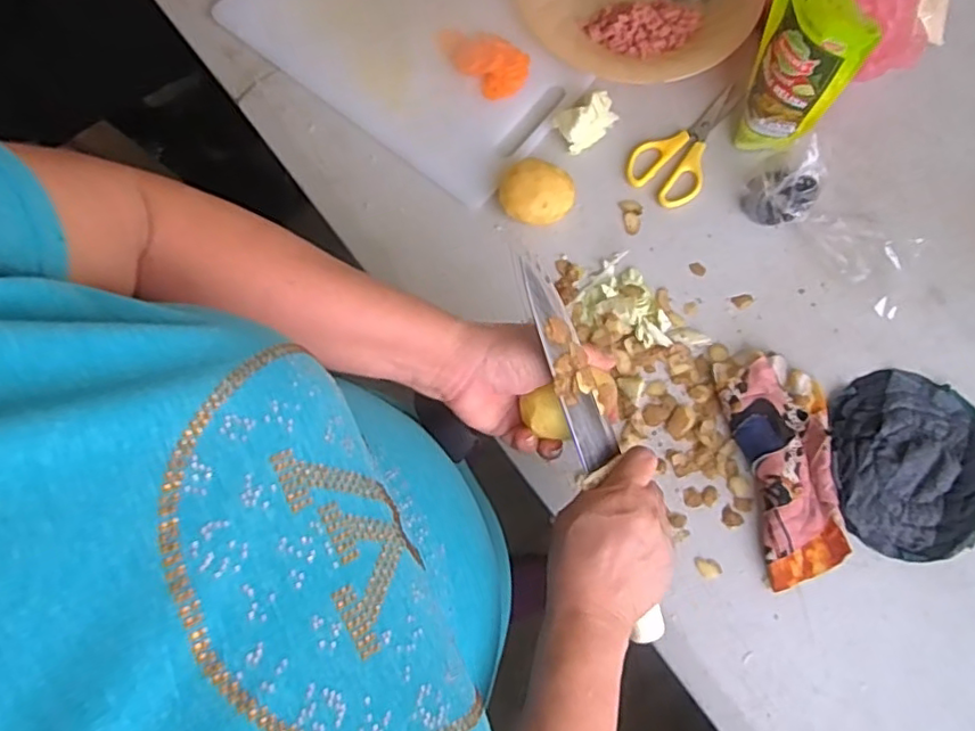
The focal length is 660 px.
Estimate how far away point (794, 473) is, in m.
0.513
